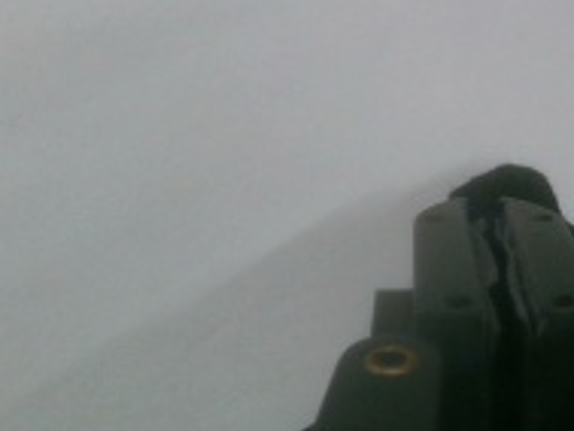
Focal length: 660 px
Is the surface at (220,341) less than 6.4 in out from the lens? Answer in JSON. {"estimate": true}
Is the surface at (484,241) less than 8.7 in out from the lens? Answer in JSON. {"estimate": true}
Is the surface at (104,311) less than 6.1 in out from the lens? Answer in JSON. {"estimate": true}
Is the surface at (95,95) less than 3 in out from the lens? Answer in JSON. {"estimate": false}
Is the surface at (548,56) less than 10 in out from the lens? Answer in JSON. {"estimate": true}
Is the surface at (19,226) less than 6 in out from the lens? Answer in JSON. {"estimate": true}
